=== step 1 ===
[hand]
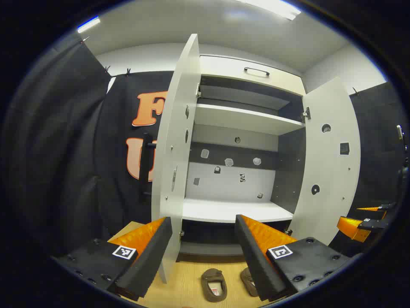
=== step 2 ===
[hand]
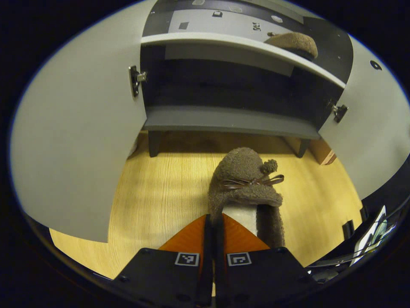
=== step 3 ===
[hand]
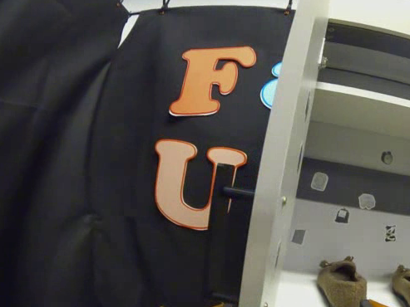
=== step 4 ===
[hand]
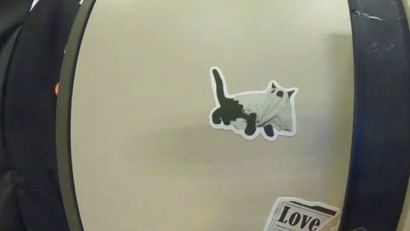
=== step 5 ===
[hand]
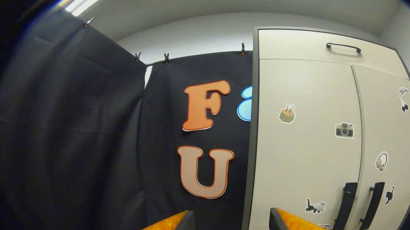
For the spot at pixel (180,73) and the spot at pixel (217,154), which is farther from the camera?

spot at pixel (180,73)

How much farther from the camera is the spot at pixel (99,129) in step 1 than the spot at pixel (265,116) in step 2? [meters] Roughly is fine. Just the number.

0.53

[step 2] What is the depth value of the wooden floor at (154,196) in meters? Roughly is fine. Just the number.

0.29

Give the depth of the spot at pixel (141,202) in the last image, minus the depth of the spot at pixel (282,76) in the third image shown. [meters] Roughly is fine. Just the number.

0.66

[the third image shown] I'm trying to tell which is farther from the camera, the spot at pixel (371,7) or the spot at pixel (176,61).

spot at pixel (176,61)

